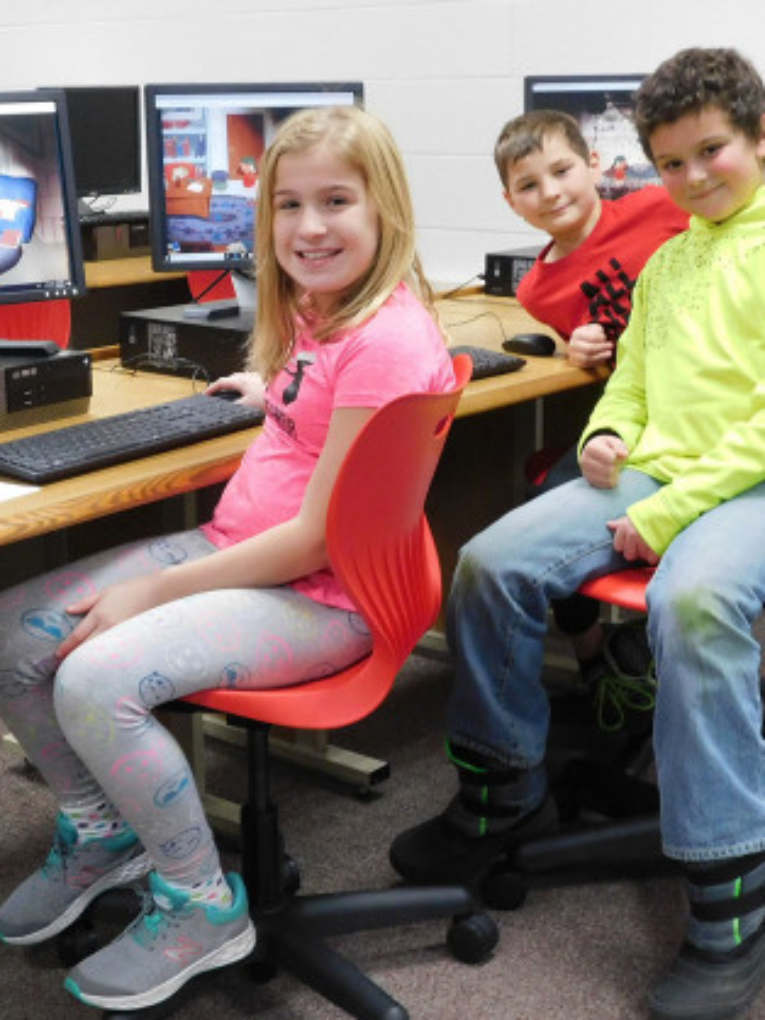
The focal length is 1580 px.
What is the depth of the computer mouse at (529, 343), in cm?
279.5
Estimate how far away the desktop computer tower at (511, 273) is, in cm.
346.0
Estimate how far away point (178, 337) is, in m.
2.66
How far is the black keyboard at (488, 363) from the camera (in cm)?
260.5
